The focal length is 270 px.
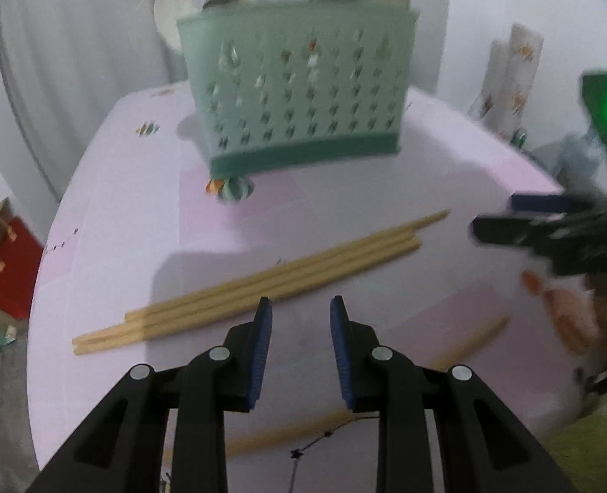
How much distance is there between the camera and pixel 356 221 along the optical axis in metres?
0.190

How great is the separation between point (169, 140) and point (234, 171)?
0.151m

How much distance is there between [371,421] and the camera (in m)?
0.107

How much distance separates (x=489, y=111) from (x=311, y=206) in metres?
1.777

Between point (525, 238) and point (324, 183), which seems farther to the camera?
point (324, 183)

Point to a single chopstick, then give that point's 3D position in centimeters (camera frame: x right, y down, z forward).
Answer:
(474,339), at (10.3, 5.7, 12.9)

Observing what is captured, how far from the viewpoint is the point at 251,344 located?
0.083 m

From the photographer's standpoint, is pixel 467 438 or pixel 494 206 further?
pixel 494 206

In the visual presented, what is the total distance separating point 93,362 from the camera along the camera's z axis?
4.64 inches

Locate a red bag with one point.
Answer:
[4,263]

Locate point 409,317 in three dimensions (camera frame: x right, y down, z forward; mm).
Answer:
(61, 42, 142)

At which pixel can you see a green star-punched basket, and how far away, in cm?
[297, 95], 17.1 cm

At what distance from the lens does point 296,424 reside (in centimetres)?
10.7

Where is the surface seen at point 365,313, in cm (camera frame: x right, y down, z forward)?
(3.5, 3.8, 14.5)

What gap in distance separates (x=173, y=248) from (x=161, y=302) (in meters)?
0.045

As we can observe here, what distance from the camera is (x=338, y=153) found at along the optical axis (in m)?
0.221

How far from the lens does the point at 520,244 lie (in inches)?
4.29

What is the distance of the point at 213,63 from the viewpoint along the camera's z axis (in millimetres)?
137

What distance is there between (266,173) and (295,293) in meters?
0.119

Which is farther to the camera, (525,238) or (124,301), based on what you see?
(124,301)
